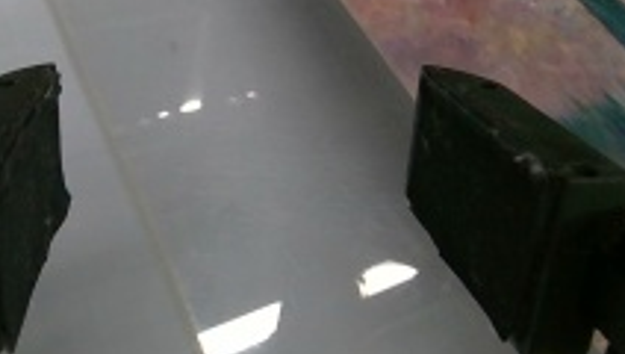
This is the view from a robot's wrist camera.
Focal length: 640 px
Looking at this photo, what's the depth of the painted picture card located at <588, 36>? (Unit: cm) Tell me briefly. 18.2 cm, roughly.
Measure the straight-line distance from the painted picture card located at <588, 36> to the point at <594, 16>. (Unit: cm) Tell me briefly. roughly 1.1 cm
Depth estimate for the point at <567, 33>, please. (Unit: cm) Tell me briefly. That's 17.9 cm.
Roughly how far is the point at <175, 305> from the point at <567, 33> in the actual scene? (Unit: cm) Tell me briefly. Approximately 12.3 cm.
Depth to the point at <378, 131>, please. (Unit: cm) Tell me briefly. It's roughly 18.7 cm from the lens.
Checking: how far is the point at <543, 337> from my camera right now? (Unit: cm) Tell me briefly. About 8.8 cm.
